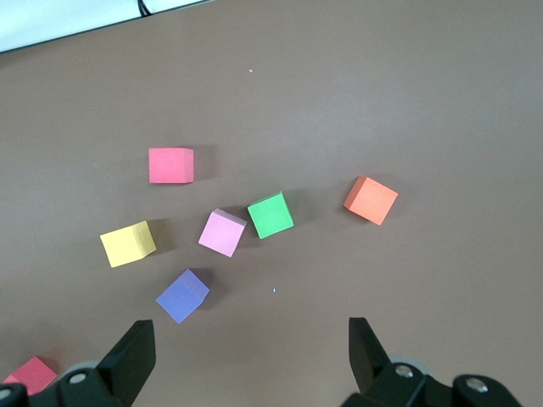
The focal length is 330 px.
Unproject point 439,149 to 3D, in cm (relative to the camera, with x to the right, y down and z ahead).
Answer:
(29.9, -9.9, 58.6)

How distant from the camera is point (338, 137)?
0.592 metres

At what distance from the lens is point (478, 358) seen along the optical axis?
24.76 inches

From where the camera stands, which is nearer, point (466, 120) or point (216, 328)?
point (466, 120)

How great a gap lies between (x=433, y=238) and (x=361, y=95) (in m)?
0.294

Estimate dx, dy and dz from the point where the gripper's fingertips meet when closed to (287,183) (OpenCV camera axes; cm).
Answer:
(3.6, -9.9, 44.3)

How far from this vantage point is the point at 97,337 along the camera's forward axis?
0.655m

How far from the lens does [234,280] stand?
0.633 meters

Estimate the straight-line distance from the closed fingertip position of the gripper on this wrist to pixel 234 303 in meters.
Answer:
0.497

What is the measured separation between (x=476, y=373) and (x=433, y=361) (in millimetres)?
87

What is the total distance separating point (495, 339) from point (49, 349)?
882 mm

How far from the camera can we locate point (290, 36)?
22.57 inches

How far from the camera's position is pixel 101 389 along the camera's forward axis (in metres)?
0.097

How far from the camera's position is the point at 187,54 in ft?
1.918

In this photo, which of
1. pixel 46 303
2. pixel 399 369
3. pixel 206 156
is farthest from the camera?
pixel 46 303

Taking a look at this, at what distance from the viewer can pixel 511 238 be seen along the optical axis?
0.599 meters

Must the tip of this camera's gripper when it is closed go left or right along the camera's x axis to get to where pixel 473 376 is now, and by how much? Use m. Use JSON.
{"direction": "right", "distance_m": 0.072}

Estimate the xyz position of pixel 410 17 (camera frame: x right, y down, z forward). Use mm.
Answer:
(236, -324, 561)

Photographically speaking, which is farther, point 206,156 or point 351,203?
point 206,156

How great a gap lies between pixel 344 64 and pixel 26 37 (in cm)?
56.8

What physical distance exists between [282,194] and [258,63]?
0.239 metres

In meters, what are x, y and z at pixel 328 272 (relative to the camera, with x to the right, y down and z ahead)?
(0.105, 0.128, 0.622)

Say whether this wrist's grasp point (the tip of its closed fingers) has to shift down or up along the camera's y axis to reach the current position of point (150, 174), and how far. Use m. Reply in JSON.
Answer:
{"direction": "up", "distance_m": 0.112}

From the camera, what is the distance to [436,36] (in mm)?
563

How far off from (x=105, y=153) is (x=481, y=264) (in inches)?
28.86

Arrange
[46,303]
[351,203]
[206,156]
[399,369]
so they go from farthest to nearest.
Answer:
1. [46,303]
2. [206,156]
3. [351,203]
4. [399,369]
